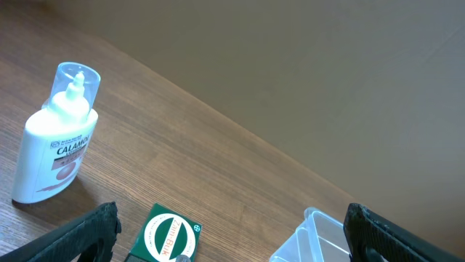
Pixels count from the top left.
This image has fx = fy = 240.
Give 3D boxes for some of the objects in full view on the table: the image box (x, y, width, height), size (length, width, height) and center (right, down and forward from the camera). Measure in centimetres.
white lotion bottle: [12, 62, 88, 141]; [4.6, 3.7, 13.0]; [-15.3, 1.1, 20.7] cm

